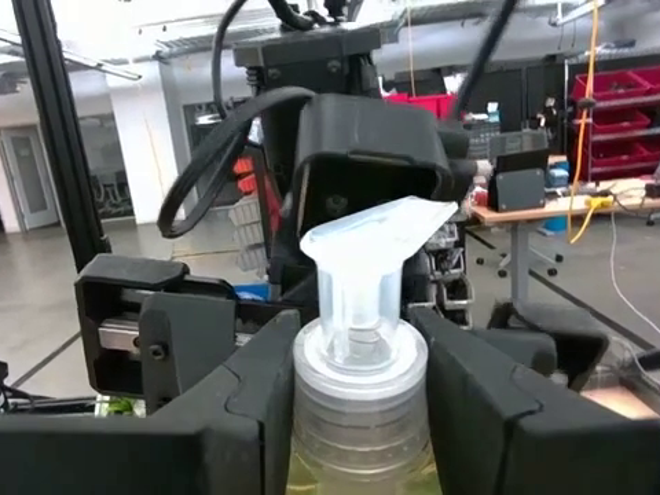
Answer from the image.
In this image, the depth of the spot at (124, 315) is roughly sixteen centimetres.
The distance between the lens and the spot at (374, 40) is nineteen centimetres.
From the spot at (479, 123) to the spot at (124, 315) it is five hundred seven centimetres.
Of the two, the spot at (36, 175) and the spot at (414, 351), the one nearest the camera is the spot at (414, 351).
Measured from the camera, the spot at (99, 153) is five hundred thirty centimetres away.
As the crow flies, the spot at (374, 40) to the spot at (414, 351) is fifteen centimetres.
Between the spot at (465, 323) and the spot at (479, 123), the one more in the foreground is the spot at (465, 323).
